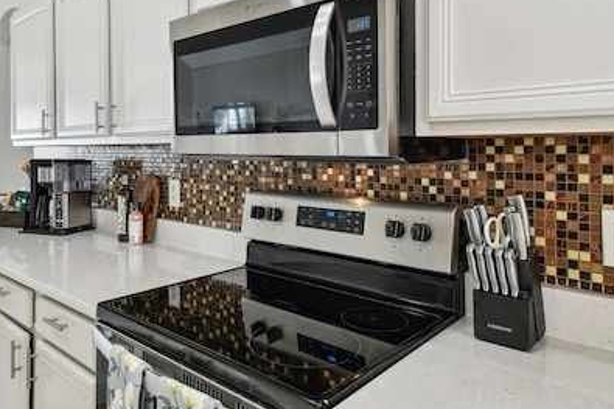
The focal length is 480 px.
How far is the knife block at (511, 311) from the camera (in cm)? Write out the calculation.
Endpoints: (531, 251), (531, 349)
Physical size ≈ 19.9 cm
Apparent size = 349 - 251 = 98 px
Distance = focal length × physical size / apparent size = 480 × 19.9 / 98 = 97.5 cm
